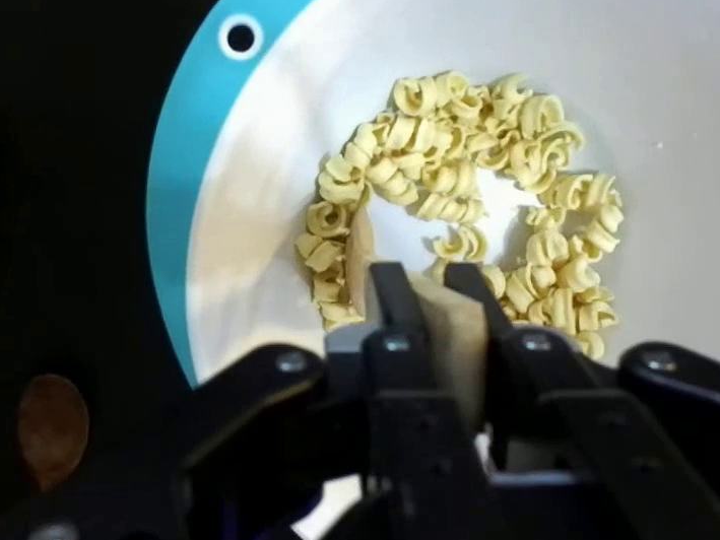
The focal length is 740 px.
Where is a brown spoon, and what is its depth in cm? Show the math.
Location: (52, 429)
Opposite edges: (16, 432), (88, 432)
Size in the image = 88 − 16 = 72 px
Real size ≈ 4.2 cm
Depth = focal length × real size ÷ size in the image = 740 × 4.2 ÷ 72 = 43.2 cm
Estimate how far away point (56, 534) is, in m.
0.085
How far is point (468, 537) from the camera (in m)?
0.075
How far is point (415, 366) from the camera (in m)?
0.120
